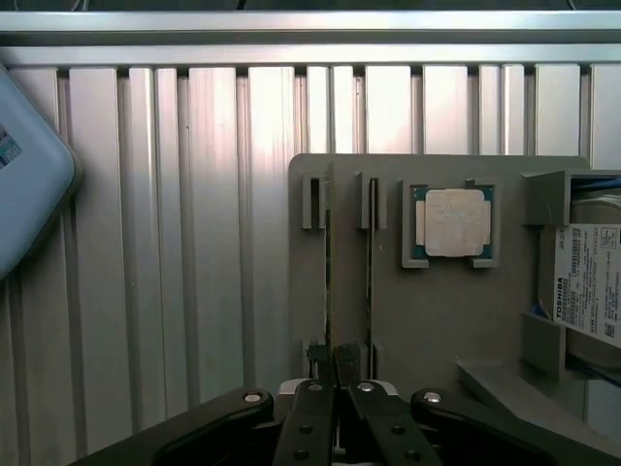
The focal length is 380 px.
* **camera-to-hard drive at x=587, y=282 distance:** 209 mm
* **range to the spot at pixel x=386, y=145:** 261 mm
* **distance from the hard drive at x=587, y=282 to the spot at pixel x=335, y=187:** 155 mm
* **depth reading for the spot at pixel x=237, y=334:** 263 mm
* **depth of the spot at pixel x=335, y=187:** 254 mm
